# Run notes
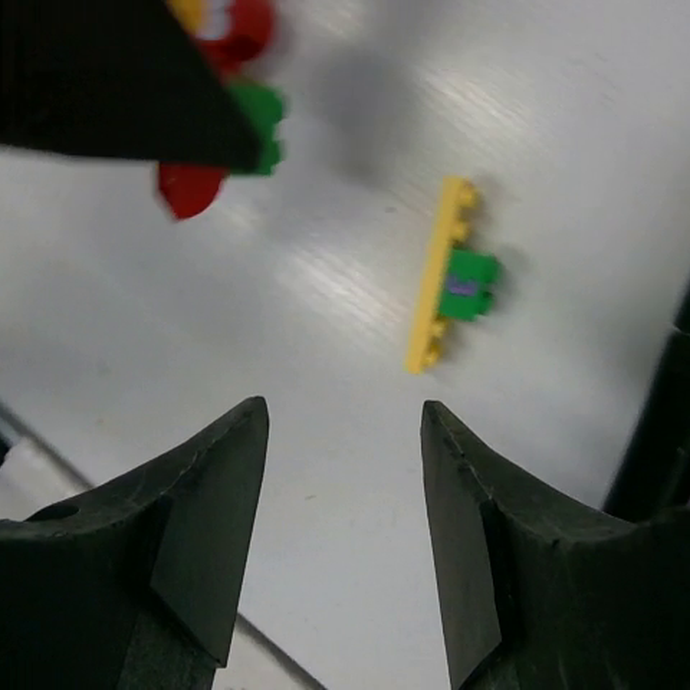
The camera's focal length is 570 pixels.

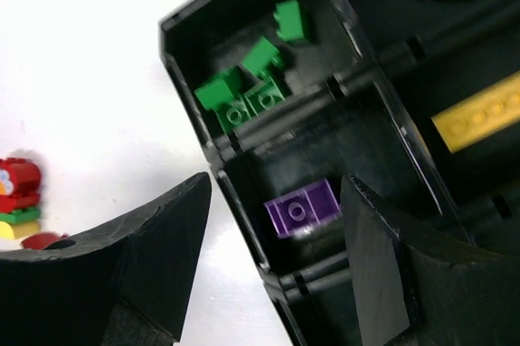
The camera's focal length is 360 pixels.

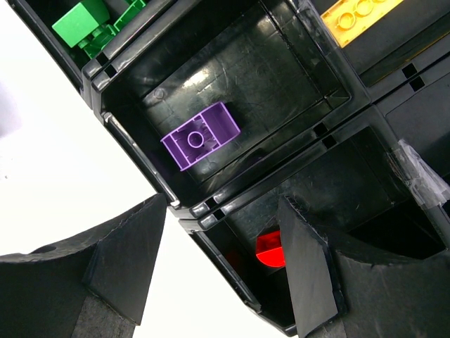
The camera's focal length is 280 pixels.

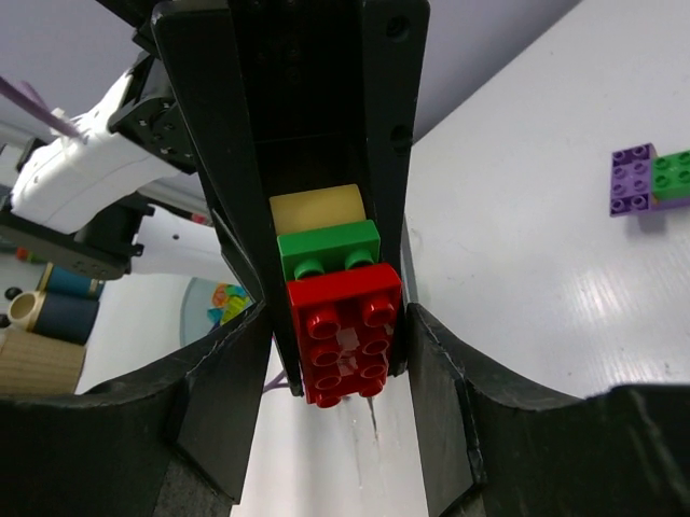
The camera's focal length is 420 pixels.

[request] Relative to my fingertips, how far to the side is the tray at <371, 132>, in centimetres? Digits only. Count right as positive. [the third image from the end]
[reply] 8.2
